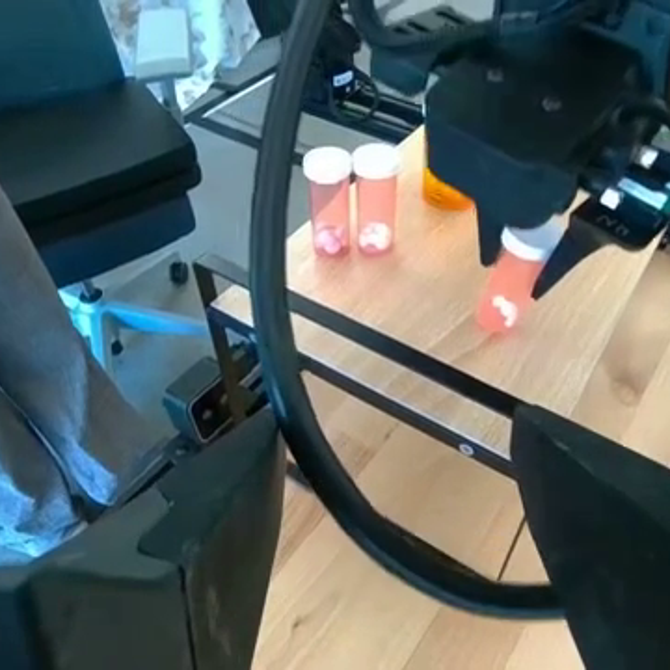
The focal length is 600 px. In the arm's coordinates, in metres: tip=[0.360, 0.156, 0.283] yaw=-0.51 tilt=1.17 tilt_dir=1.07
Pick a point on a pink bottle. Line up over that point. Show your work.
Pink bottle: pixel (328, 159)
Where the gripper would land: below the image
Error right in the image: about -0.027 m
Error up in the image: about 0.236 m
Image right, in the arm's axes = (cos(yaw), sin(yaw)) = (cos(-0.51), sin(-0.51)) = (0.873, -0.488)
Image up, in the arm's axes = (-sin(yaw), cos(yaw)) = (0.488, 0.873)
Move = error right * image right + error up * image up = -0.027 * (0.873, -0.488) + 0.236 * (0.488, 0.873) = (0.092, 0.219) m
New position = tip + move = (0.360, 0.156) + (0.092, 0.219) = (0.452, 0.375) m
Length of the move = sqrt(0.092^2 + 0.219^2) = 0.238 m
Already lined up (within 0.02 m)? 0.238 >= 0.02, so no
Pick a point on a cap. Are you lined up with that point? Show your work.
Cap: pixel (378, 157)
Where the gripper would land: below the image
Error right in the image: about 0.001 m
Error up in the image: about 0.236 m
Image right, in the arm's axes = (cos(yaw), sin(yaw)) = (cos(-0.51), sin(-0.51)) = (0.873, -0.488)
Image up, in the arm's axes = (-sin(yaw), cos(yaw)) = (0.488, 0.873)
Move = error right * image right + error up * image up = 0.001 * (0.873, -0.488) + 0.236 * (0.488, 0.873) = (0.116, 0.206) m
New position = tip + move = (0.360, 0.156) + (0.116, 0.206) = (0.476, 0.362) m
Length of the move = sqrt(0.116^2 + 0.206^2) = 0.236 m
Lined up (within 0.02 m)? 0.236 >= 0.02, so no
